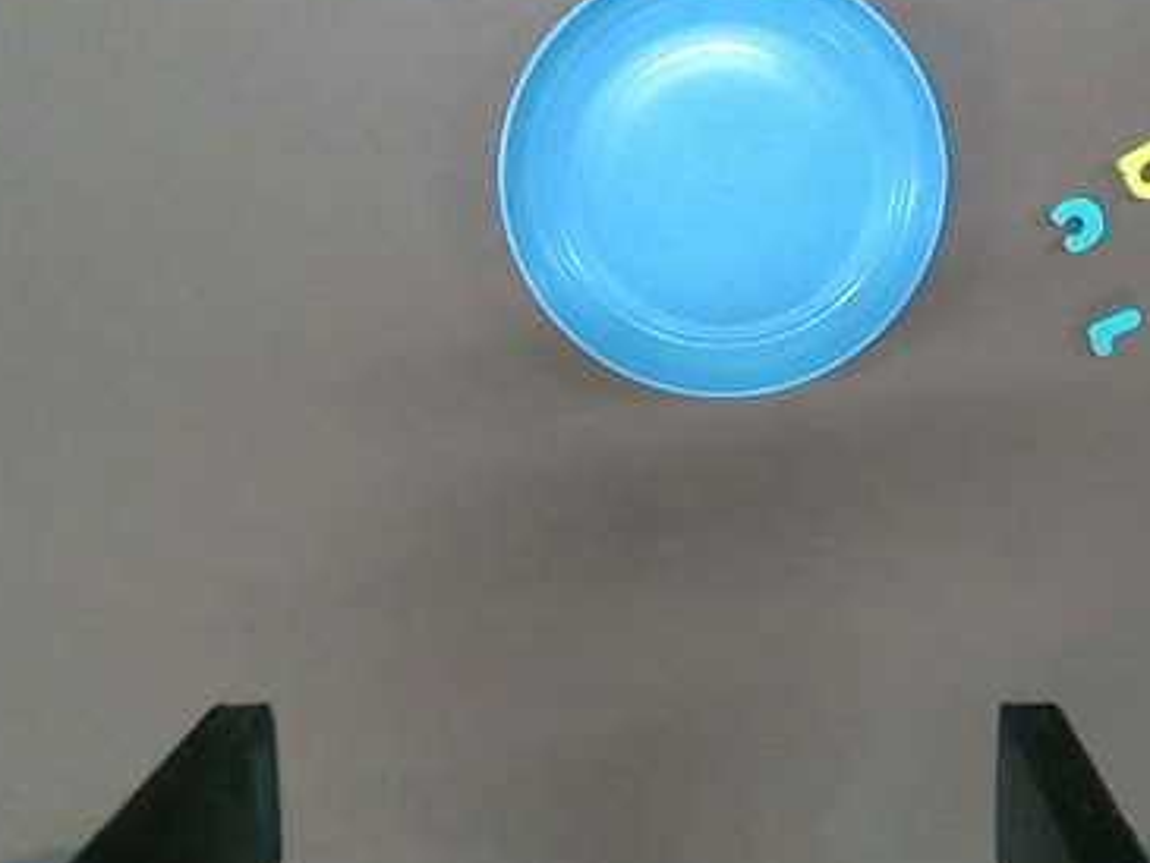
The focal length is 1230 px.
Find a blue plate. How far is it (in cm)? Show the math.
Position in the image: (726, 146)
Endpoints: (502, 174), (946, 174)
Size in pixels = 946 − 502 = 444 px
Actual size ≈ 19.7 cm
Distance = focal length × actual size ÷ size in pixels = 1230 × 19.7 ÷ 444 = 54.6 cm
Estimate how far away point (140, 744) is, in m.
0.617
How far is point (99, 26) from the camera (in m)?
0.549
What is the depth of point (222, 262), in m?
0.570
